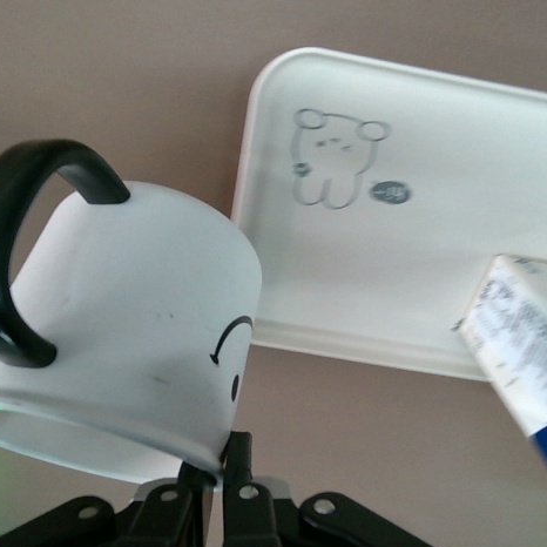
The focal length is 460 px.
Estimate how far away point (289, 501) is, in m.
0.122
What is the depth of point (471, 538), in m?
0.522
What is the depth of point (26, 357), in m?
0.109
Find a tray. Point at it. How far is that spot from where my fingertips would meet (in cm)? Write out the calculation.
Where the fingertips would meet: at (221, 458), depth ≈ 16.4 cm
Tray: at (389, 176), depth ≈ 30.8 cm
Forward = object depth - fingertip depth = 30.8 - 16.4 = 14.4 cm
Right of the fingertips ≈ 10.5 cm
Down from the fingertips ≈ -13.7 cm
Straight-line distance = sqrt(forward^2 + right^2 + down^2) = sqrt(14.4^2 + 10.5^2 + (-13.7)^2) = 22.5 cm
